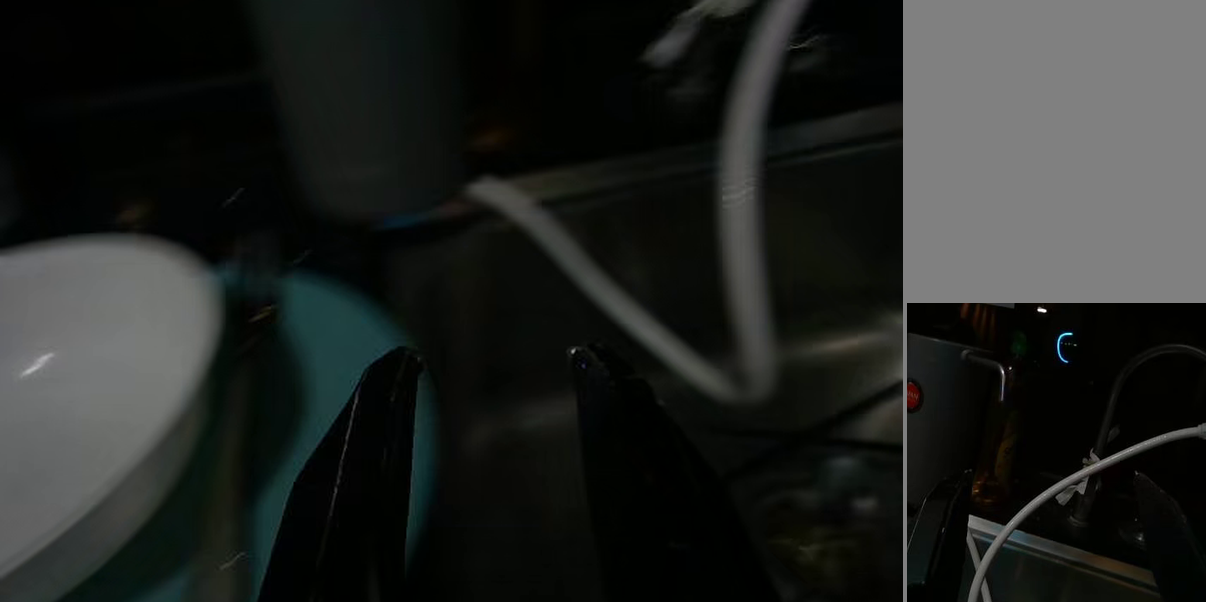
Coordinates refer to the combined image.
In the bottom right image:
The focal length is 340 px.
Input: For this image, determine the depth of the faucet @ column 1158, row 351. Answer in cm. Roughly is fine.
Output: Close to 44 cm.
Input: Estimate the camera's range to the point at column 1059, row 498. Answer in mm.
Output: About 526 mm from the camera.
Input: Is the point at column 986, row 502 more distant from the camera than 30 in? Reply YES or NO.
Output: NO
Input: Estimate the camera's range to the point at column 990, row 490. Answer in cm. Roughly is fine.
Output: 52 cm or so.
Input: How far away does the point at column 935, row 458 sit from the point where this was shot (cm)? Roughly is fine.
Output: The camera is 46 cm from the point at column 935, row 458.
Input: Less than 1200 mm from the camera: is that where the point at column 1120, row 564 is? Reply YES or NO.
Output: YES
